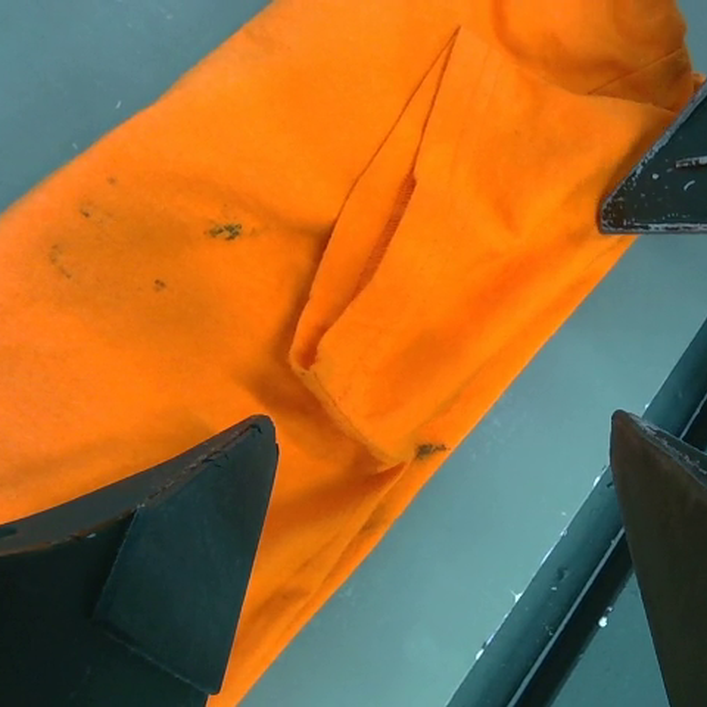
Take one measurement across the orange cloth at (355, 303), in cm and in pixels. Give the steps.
Physical size ~ 15.0 cm
Edges: (136, 116), (484, 412)
Size in pixels = sqrt((484 - 136)**2 + (412 - 116)**2) = 457 px
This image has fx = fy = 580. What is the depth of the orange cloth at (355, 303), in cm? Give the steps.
Depth = focal length * physical size / size in pixels = 580 * 15.0 / 457 = 19.0 cm
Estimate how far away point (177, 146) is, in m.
0.17
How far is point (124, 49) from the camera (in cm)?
18.5
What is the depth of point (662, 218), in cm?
20.3
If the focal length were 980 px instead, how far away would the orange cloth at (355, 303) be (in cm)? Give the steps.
Depth = focal length * physical size / size in pixels = 980 * 15.0 / 457 = 32.2 cm
